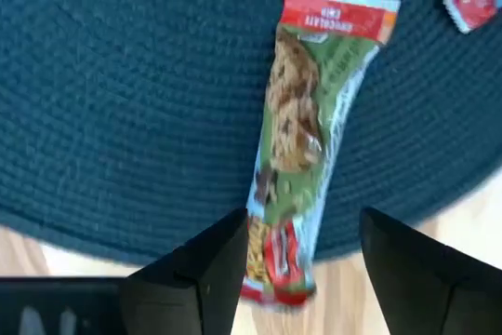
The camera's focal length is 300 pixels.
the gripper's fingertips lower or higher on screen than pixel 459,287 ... higher
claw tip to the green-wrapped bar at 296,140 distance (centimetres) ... 3
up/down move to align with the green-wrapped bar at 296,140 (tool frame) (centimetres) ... up 3
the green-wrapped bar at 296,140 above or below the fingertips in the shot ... above
